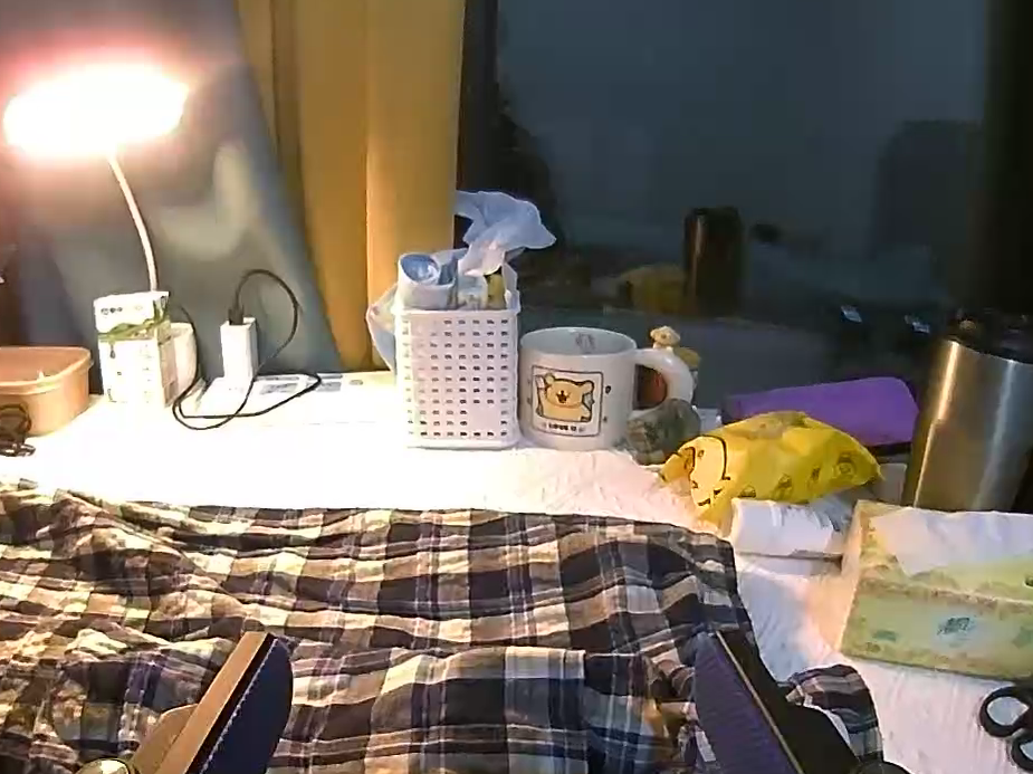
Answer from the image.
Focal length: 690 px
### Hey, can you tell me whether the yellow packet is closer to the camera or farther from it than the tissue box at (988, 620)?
farther

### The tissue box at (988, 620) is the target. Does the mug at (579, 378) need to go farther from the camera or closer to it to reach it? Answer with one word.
closer

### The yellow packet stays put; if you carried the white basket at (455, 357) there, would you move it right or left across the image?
right

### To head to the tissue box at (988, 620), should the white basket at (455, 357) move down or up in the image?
down

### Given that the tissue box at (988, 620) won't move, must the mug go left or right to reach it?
right

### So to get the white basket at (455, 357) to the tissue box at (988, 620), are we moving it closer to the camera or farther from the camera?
closer

